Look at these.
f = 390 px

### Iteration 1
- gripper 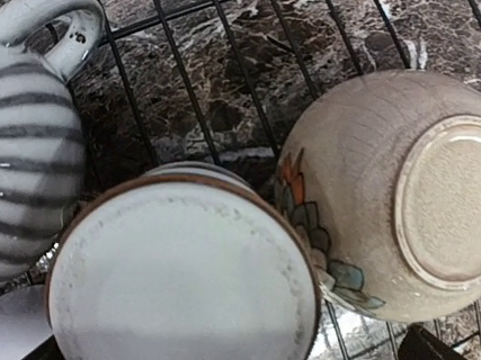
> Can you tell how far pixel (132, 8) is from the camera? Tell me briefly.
I'd estimate 0.187 m.

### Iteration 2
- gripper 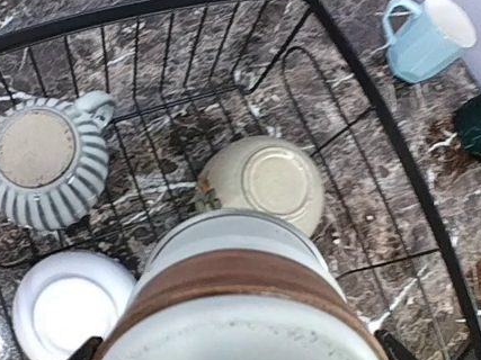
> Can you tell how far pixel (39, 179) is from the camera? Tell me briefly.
Depth: 0.231 m.

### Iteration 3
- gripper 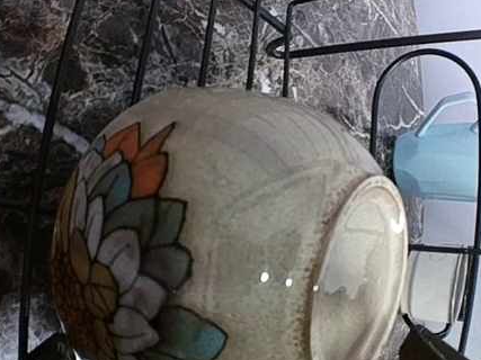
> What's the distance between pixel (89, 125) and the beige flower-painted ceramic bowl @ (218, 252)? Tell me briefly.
The distance is about 0.081 m.
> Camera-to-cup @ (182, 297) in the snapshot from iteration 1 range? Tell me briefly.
It's about 0.084 m away.
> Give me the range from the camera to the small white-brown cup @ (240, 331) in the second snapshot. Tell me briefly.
Maybe 0.067 m.

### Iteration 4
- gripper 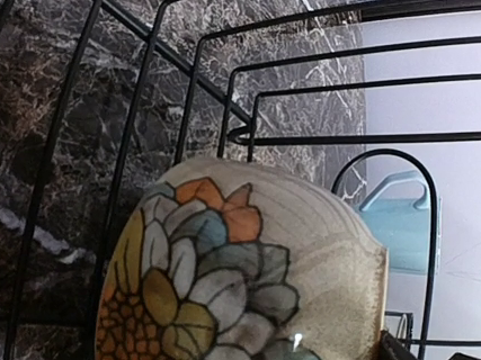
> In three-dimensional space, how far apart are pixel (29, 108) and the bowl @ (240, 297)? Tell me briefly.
roughly 0.088 m
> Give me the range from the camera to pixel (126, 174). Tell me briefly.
Maybe 0.150 m.
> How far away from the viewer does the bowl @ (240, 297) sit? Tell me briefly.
Roughly 0.080 m from the viewpoint.
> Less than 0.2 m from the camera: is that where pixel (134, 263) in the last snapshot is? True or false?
true
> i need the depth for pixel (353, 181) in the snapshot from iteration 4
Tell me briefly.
0.477 m or so.
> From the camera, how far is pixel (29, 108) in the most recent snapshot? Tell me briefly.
Looks like 0.110 m.
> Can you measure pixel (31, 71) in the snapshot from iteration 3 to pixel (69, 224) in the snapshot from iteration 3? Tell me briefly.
It comes to 0.057 m.
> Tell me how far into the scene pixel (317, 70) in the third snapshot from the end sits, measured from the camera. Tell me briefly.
0.451 m.
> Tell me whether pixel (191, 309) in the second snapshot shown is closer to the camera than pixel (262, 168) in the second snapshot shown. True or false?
true
